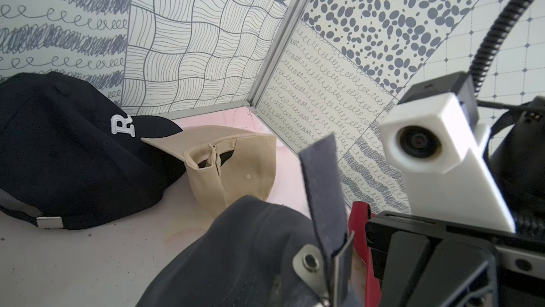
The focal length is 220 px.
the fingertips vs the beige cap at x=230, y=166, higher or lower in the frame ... lower
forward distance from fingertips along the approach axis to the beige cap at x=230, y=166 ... 0.294 m
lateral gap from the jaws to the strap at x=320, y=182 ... 0.010 m right
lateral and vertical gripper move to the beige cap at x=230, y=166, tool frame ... 0.106 m left; 0.098 m down
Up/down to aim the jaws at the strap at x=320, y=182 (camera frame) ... up
